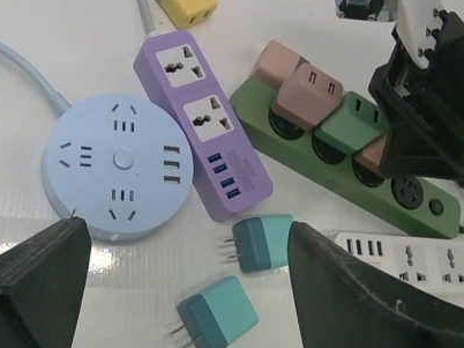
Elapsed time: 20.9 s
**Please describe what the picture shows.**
Several power strips and plug adapters of various colours lie on a white surface, with dark gripper fingers in the foreground and a robotic hand at the right.

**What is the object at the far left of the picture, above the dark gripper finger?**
It is a round, light blue power socket hub with a cable.

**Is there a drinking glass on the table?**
No, there is not.

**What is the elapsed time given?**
20.9 s

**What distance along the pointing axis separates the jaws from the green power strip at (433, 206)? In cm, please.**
16.5

